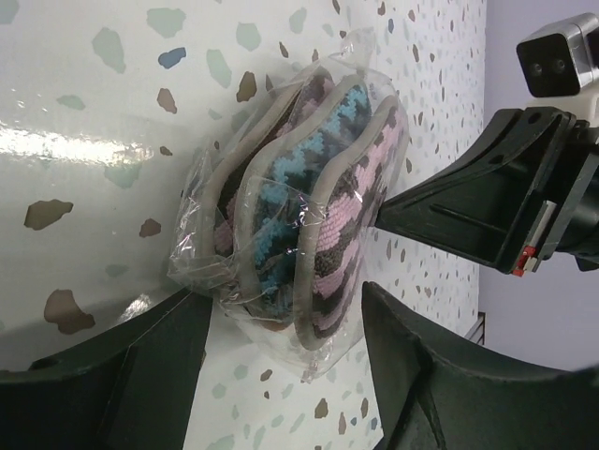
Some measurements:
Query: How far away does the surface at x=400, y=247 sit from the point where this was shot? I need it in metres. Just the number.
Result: 0.384
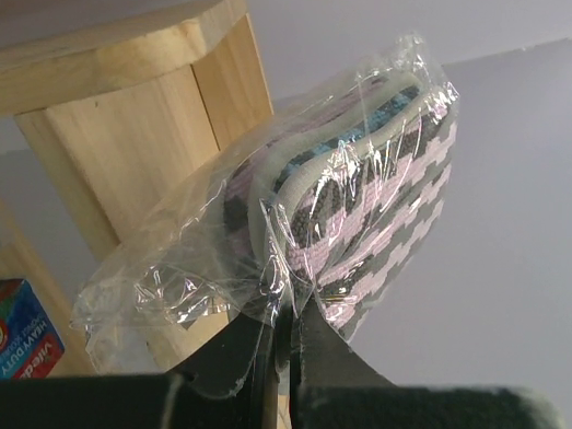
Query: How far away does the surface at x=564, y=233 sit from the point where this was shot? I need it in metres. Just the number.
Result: 0.483
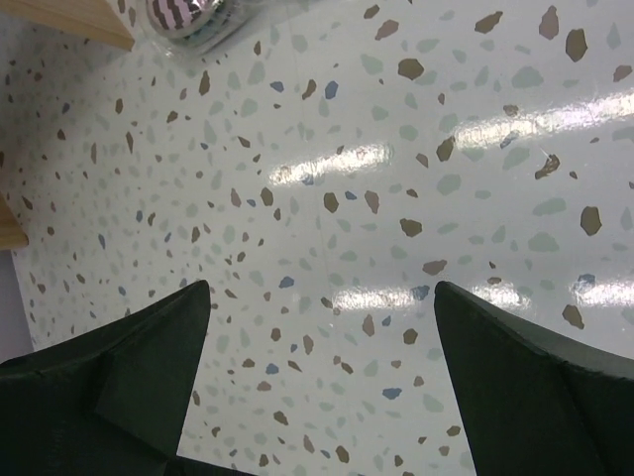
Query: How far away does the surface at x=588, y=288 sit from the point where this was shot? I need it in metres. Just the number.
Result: 0.277
